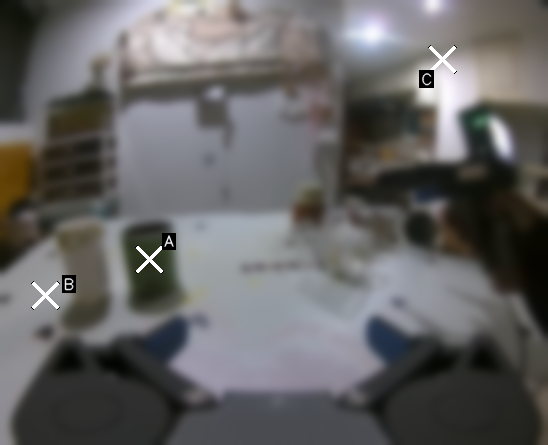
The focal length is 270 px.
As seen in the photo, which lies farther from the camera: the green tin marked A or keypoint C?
keypoint C
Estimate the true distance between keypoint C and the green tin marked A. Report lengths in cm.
244.1
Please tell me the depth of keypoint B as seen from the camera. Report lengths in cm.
27.9
